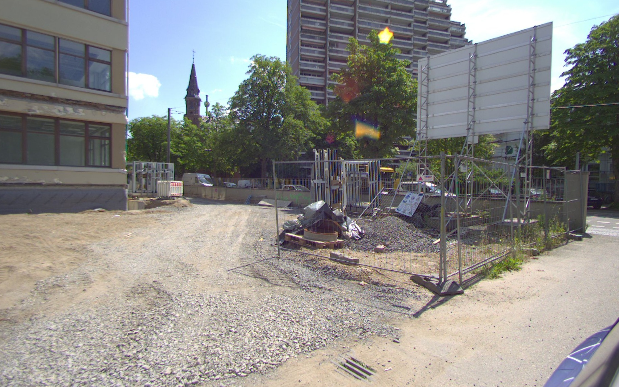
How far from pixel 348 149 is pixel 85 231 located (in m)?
38.2

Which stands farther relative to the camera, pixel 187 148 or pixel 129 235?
pixel 187 148

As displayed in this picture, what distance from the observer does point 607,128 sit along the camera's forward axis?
2823 cm

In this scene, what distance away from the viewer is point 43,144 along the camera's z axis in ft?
88.0

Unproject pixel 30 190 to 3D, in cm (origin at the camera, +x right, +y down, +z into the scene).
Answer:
(-1432, -16, 1718)

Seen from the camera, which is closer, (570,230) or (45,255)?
(45,255)

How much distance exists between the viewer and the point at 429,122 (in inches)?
575

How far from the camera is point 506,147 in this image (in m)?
44.7

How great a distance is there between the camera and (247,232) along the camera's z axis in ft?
33.7

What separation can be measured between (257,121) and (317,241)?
78.5 ft

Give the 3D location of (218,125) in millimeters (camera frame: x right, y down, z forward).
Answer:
(-10705, -7770, 39517)

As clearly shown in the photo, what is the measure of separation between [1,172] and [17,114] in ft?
9.52

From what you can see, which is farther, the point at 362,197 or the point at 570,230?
the point at 362,197

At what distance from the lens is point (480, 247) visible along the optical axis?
7989 millimetres

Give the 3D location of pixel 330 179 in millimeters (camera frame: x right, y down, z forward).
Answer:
(626, -394, 9989)

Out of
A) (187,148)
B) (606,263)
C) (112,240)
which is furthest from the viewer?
(187,148)

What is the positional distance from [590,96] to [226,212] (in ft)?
86.3

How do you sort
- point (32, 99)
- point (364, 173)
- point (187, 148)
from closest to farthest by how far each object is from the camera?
1. point (364, 173)
2. point (32, 99)
3. point (187, 148)

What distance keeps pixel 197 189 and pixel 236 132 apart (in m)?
8.15

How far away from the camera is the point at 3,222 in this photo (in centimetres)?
1083

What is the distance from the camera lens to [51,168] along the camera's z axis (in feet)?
57.9

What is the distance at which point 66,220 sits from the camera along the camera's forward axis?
1158cm

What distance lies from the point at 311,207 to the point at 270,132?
74.5 feet
